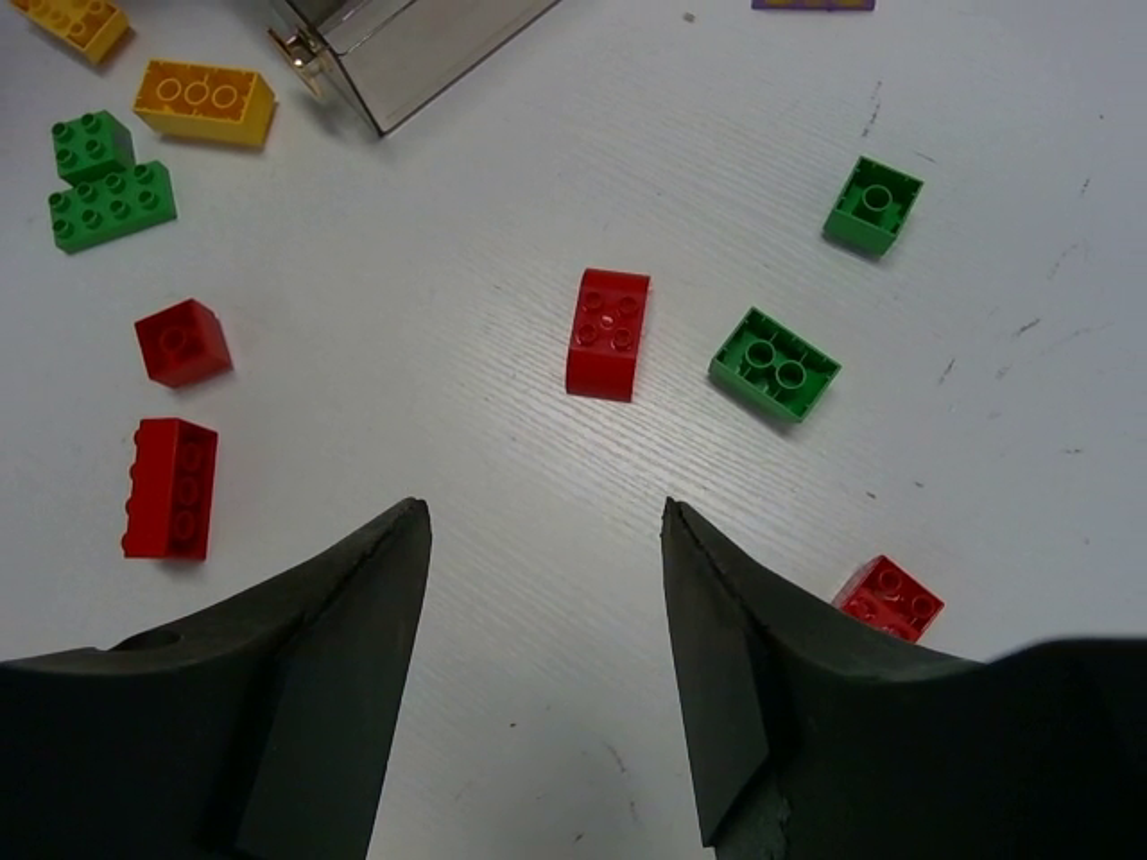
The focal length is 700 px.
In the image, going from the small red lego at pixel (612, 300) to the yellow brick at pixel (208, 103), is the direction up or down?
Answer: up
Moving the small red lego at pixel (612, 300) horizontally to reach the yellow brick at pixel (208, 103): right or left?
Answer: left
Given a maximum jaw aperture of 8 centimeters, is the yellow brick at pixel (208, 103) narrow enough to be grasped between the jaws?
Answer: Yes.
